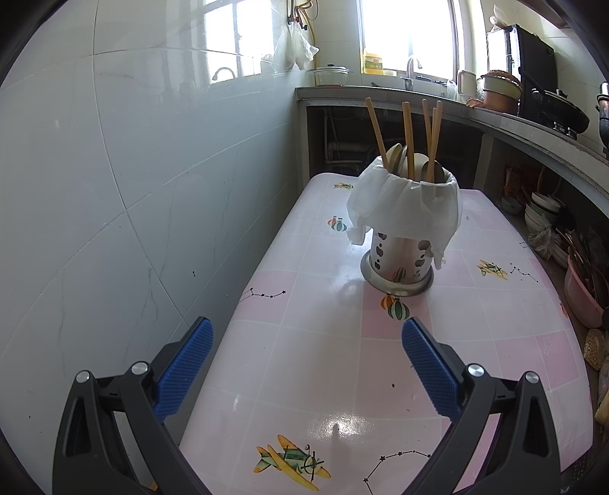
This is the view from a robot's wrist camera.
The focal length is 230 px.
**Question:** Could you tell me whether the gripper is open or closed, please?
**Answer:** The gripper is open.

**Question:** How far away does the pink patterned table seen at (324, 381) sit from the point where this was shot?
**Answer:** 0.223 m

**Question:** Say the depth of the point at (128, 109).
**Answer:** 0.256 m

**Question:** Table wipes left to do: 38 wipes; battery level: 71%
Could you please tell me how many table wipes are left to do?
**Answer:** 38 wipes

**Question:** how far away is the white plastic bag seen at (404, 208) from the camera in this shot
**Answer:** 0.222 m

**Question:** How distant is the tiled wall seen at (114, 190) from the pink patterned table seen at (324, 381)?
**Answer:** 0.418 m

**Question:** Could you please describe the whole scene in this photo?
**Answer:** This is a kitchen with white tiled walls and a table covered in a pink and white pattern with planes and balloons. A container lined with white material stands on the table, holding utensils with long wooden handles. Behind it are a counter with a tap beneath a bright window, and cookware and other household items to the right.

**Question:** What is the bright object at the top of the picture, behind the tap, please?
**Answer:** A window

